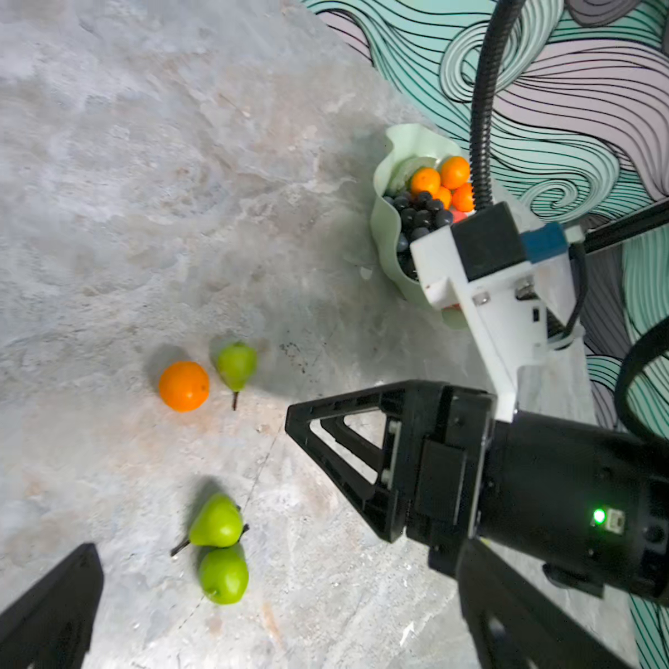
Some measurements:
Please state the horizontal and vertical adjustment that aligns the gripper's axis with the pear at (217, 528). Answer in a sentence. Aligning the claw with the pear at (217, 528) in the end effector's frame takes 0.038 m left and 0.111 m down.
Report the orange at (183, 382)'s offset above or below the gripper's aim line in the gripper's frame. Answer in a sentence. In gripper coordinates, the vertical correction needed to align with the orange at (183, 382) is 0.040 m down.
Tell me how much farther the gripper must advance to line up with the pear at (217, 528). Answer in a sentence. Along where the gripper points, the separation between its tips and the pear at (217, 528) is 0.099 m.
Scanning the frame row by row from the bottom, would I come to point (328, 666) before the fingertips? Yes.
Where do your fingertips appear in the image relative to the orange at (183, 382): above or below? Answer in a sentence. In the image, the fingertips are below the orange at (183, 382).
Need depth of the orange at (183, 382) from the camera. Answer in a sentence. From where the picture was taken, the orange at (183, 382) is about 0.238 m away.
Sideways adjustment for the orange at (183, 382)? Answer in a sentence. The lateral shift required before the jaws line up with the orange at (183, 382) is 0.060 m left.
